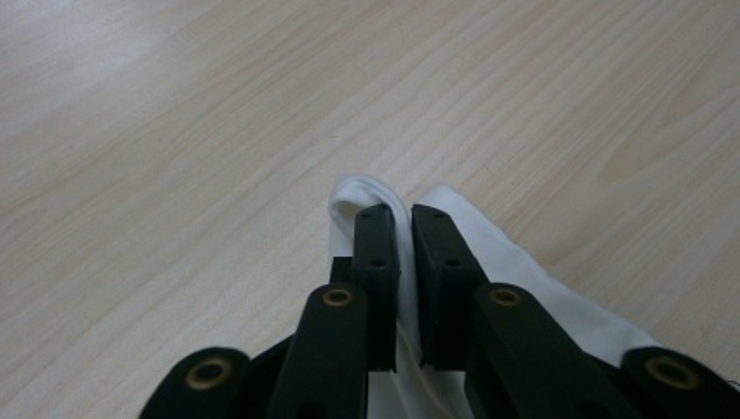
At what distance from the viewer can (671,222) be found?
19.6cm

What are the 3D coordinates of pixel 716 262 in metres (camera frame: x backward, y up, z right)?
(-0.191, -0.027, 0.176)

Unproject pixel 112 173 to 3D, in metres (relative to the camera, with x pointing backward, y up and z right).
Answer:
(-0.198, 0.019, -0.135)

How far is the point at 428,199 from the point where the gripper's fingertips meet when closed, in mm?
86

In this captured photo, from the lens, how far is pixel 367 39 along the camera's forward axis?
8.82 inches

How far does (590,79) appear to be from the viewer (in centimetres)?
22.0

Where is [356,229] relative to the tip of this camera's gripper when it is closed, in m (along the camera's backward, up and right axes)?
(0.018, 0.002, -0.013)

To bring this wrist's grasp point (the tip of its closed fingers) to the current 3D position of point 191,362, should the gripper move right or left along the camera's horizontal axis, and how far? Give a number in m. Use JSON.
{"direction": "left", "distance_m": 0.037}

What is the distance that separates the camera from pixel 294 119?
0.209 m

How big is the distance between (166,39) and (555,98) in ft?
0.751

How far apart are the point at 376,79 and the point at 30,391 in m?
0.226

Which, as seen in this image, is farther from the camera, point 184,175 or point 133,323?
point 184,175

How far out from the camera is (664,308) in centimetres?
18.4

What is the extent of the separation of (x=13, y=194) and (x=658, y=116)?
352 mm

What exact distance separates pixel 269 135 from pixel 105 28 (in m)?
0.123

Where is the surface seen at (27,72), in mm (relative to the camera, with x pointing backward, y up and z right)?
(-214, 78, -194)

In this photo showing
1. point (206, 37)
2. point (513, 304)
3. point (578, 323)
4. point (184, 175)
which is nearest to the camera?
point (513, 304)

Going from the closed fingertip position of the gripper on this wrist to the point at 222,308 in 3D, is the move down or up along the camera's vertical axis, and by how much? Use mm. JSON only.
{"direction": "down", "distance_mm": 40}

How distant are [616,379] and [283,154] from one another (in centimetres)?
17.7

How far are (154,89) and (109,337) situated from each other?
132 millimetres

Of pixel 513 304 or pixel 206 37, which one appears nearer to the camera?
pixel 513 304

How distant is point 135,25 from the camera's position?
224 mm

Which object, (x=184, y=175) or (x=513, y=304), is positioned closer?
(x=513, y=304)

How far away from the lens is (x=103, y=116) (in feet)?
0.679

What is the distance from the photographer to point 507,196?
199 mm

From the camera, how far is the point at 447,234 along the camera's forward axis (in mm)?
92

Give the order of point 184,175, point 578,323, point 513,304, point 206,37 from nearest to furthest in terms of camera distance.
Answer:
point 513,304 → point 578,323 → point 184,175 → point 206,37
